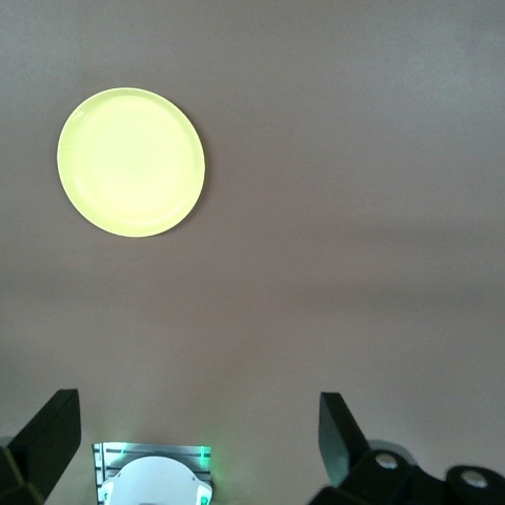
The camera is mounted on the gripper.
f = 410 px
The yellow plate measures 18.4 centimetres across.
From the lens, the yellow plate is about 52.5 centimetres away.
